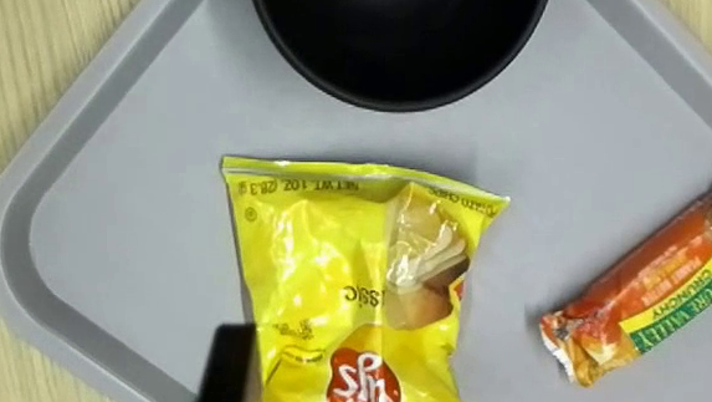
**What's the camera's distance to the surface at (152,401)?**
42.0 centimetres

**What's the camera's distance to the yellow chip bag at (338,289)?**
40.5 centimetres

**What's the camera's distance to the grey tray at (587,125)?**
44.9 centimetres

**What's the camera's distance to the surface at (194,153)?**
41.6 centimetres

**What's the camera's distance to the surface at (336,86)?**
36.0 centimetres

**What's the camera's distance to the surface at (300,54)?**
35.9 centimetres

